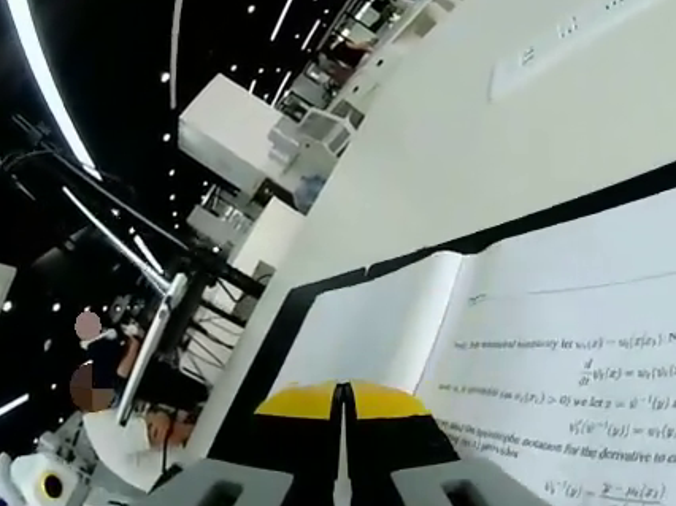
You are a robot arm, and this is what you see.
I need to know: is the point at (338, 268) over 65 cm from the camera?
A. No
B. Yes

A

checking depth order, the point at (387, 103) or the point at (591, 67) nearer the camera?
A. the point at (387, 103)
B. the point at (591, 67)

B

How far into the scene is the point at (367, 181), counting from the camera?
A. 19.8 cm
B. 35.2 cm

B

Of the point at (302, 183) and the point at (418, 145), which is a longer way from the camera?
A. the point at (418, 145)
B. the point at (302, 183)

B

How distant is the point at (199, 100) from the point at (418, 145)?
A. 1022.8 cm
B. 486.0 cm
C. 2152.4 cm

B

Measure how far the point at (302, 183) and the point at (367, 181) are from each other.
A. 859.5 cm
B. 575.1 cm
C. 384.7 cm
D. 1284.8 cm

C

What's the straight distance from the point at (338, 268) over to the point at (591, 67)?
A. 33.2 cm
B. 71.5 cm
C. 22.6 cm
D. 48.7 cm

C

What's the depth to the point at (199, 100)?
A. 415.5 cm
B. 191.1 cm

A

